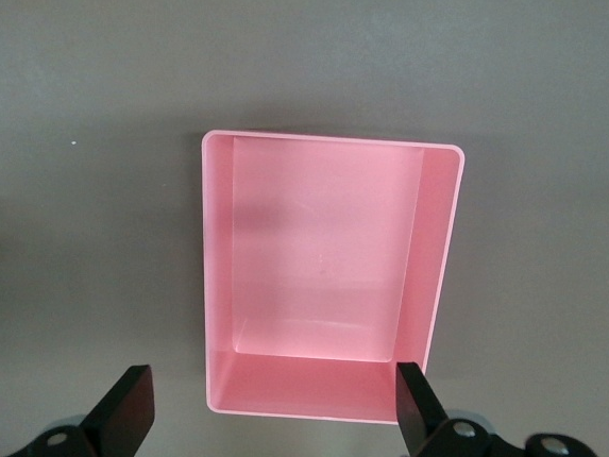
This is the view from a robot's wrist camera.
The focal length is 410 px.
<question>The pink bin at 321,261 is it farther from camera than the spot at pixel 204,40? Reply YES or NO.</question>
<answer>YES</answer>
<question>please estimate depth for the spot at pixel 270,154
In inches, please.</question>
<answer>18.6 inches or so.</answer>
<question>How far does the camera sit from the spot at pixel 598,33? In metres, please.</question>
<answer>Somewhere near 0.424 metres.</answer>
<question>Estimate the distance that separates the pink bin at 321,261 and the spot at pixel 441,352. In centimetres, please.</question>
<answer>I'd say 21.0 centimetres.</answer>
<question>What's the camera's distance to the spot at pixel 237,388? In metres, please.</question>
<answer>0.508 metres.</answer>
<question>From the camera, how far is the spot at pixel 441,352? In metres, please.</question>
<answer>The spot at pixel 441,352 sits about 0.557 metres away.</answer>
